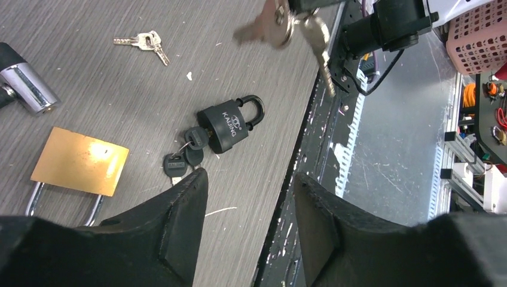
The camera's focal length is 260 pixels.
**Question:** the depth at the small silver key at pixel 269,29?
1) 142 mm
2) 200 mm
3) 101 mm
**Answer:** 3)

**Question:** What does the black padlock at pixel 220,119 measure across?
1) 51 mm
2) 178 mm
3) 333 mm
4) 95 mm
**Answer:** 1)

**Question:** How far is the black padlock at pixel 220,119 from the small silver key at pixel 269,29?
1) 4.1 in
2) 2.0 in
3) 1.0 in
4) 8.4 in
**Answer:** 4)

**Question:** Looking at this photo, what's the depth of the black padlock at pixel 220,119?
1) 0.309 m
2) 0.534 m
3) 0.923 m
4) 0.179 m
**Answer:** 1)

